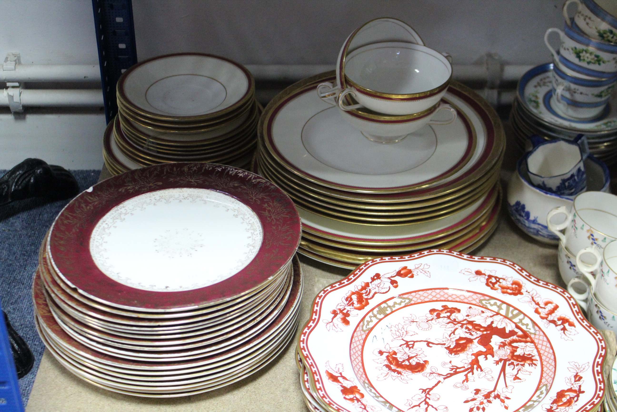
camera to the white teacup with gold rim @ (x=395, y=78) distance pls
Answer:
101.9 cm.
